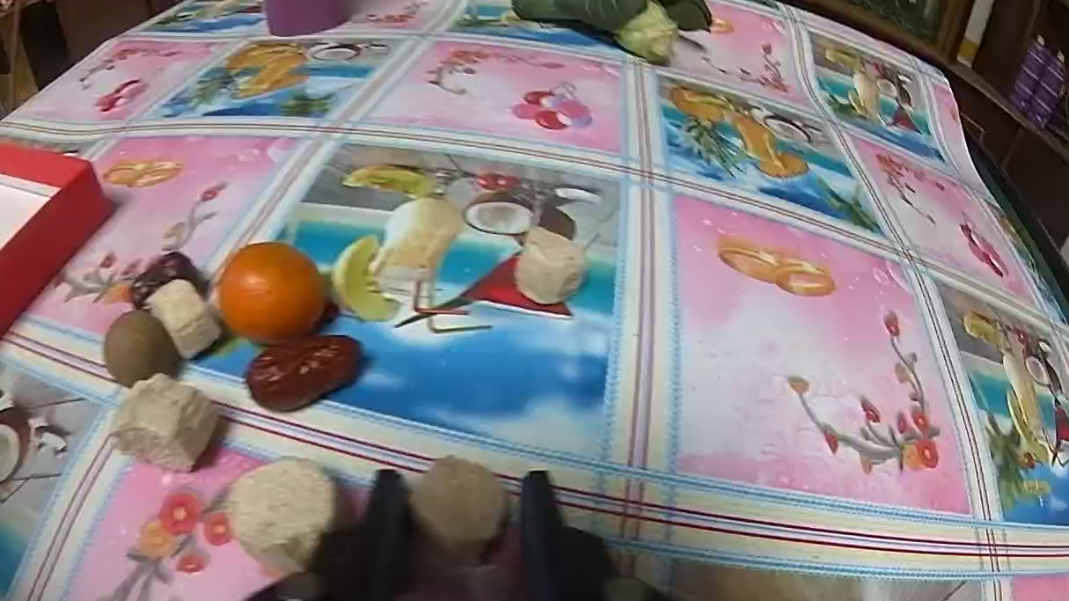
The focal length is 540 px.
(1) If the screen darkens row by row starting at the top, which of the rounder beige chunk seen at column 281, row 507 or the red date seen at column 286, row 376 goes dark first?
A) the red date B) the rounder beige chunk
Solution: A
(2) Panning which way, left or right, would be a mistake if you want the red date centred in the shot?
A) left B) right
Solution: B
